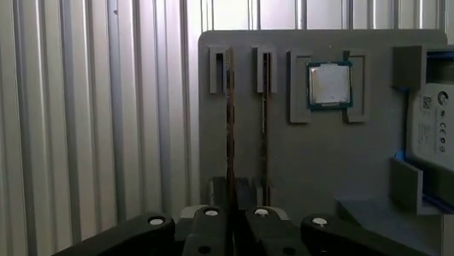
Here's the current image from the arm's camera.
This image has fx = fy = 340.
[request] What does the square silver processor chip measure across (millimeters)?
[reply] 34
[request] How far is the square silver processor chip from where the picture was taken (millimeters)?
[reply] 267
